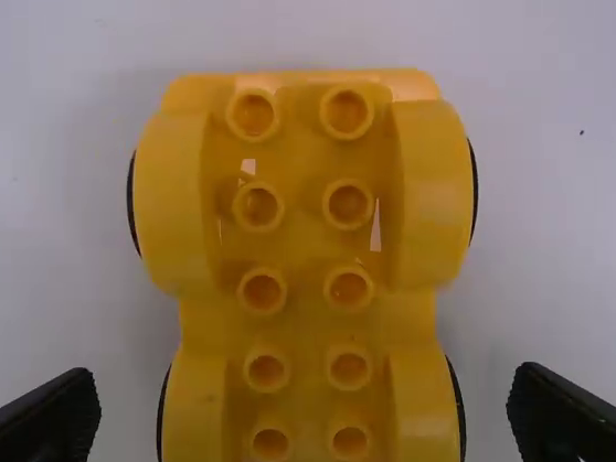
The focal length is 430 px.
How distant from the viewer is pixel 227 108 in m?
0.073

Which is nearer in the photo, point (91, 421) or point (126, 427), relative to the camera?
point (91, 421)

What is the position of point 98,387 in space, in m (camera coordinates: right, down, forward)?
(-0.055, 0.041, 0.111)

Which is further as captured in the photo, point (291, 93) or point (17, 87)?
point (17, 87)

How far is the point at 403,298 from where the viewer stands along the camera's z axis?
8.4 cm

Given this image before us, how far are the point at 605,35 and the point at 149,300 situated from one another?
0.122 meters

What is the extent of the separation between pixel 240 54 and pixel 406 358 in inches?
2.89

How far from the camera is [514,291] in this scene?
107mm

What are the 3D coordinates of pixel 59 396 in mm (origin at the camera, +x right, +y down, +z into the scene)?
(-47, 31, 80)

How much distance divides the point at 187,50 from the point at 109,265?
5.4cm

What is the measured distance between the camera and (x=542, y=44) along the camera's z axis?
9.6 cm

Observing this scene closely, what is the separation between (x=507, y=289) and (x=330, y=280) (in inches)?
2.11

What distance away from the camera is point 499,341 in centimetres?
11.0

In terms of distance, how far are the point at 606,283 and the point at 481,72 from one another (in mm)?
61

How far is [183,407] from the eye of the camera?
0.079 meters

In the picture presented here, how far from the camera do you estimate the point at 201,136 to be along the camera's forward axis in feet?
0.230

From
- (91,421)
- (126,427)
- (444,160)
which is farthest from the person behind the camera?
(126,427)

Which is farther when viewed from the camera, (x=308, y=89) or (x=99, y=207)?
(x=99, y=207)

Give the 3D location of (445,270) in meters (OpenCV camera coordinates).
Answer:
(0.023, 0.007, 0.074)

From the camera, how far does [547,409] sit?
0.081 metres

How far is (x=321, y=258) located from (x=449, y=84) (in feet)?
0.166

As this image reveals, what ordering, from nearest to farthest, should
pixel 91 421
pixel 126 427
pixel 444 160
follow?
1. pixel 444 160
2. pixel 91 421
3. pixel 126 427

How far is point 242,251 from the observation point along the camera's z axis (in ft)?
0.265
